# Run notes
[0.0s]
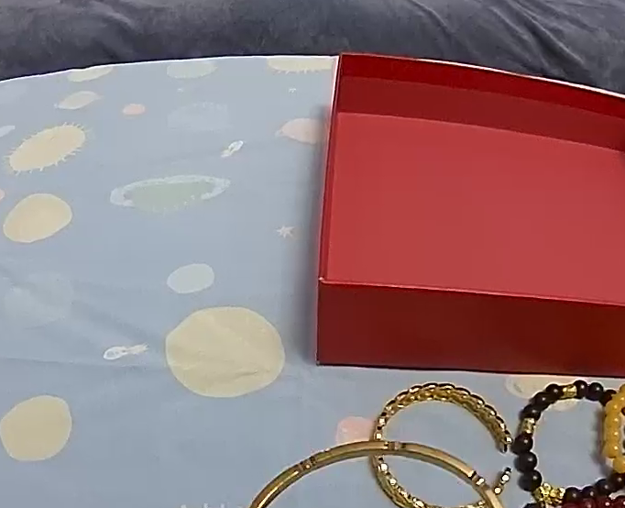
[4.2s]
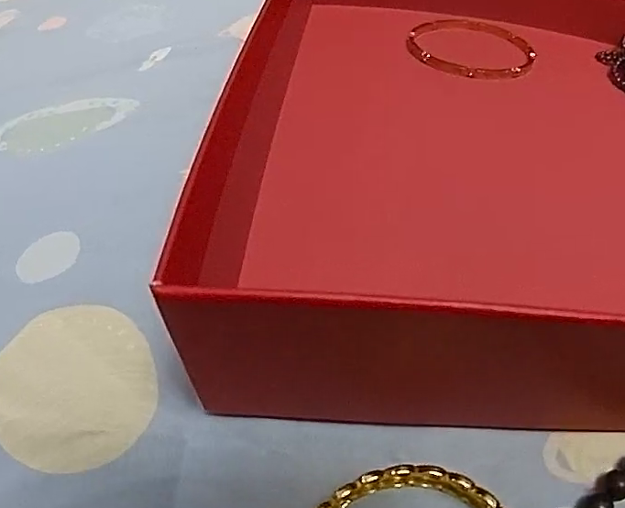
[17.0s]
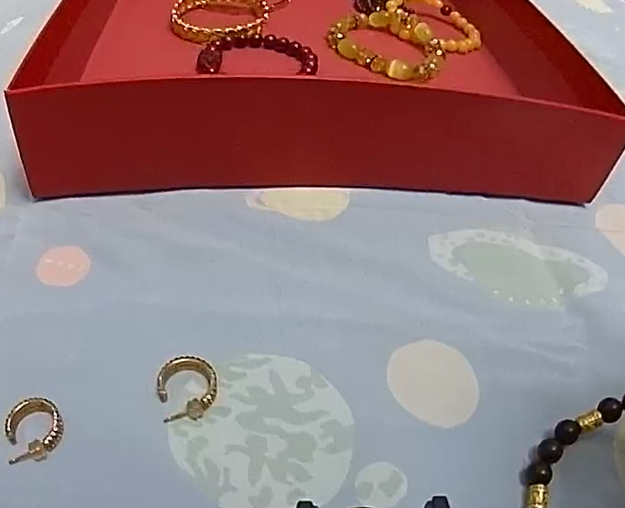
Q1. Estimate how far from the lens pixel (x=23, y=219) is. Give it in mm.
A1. Roughly 195 millimeters from the viewpoint.

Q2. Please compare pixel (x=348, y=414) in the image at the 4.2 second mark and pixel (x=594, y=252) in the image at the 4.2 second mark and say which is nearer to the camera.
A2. Pixel (x=348, y=414) in the image at the 4.2 second mark sits closer.

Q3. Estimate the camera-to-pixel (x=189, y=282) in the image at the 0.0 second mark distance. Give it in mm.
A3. Depth: 280 millimeters.

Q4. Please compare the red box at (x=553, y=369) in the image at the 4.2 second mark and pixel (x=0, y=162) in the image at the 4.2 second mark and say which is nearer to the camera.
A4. I'd say the red box at (x=553, y=369) in the image at the 4.2 second mark.

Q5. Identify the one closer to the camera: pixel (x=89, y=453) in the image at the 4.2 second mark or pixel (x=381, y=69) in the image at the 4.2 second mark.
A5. Pixel (x=89, y=453) in the image at the 4.2 second mark, I think.

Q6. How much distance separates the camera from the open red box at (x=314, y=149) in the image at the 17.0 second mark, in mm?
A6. Its depth is about 205 millimeters.

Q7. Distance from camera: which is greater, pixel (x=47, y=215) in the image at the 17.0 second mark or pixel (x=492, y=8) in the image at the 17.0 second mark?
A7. Pixel (x=492, y=8) in the image at the 17.0 second mark.

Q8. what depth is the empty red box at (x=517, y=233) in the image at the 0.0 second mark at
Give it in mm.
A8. Depth: 317 millimeters.

